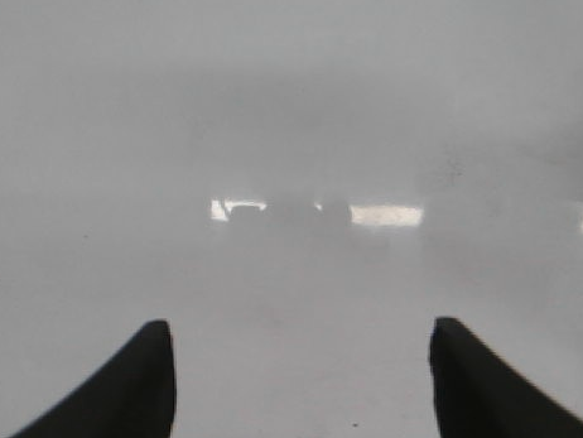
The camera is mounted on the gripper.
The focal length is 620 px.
Operator: What is the depth value of point <534, 381>?
a. 13.8 centimetres
b. 28.4 centimetres
c. 6.7 centimetres
Robot: b. 28.4 centimetres
Operator: What is the depth value of point <366, 394>?
a. 28.5 centimetres
b. 60.5 centimetres
Robot: a. 28.5 centimetres
Operator: What is the depth value of point <425, 326>?
a. 28.2 centimetres
b. 15.0 centimetres
c. 4.2 centimetres
d. 8.0 centimetres
Robot: a. 28.2 centimetres
Operator: What is the depth value of point <518, 143>?
a. 46.9 centimetres
b. 16.0 centimetres
c. 80.1 centimetres
d. 27.4 centimetres
Robot: d. 27.4 centimetres
